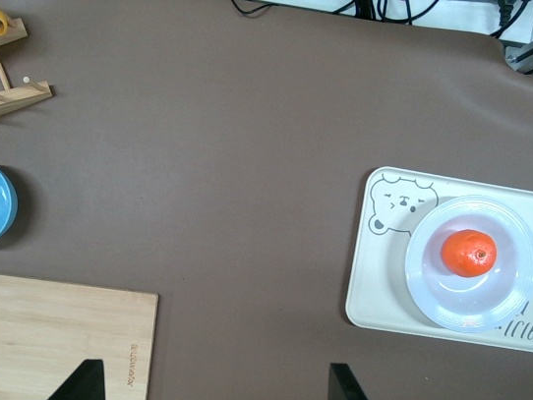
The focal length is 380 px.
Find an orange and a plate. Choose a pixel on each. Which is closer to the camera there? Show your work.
Orange: pixel (467, 253), depth ~ 58.3 cm
Plate: pixel (513, 295), depth ~ 64.1 cm
Depths: 58.3 < 64.1
Answer: orange
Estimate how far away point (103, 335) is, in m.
0.605
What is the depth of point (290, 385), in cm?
63.5
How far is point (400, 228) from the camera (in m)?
0.631
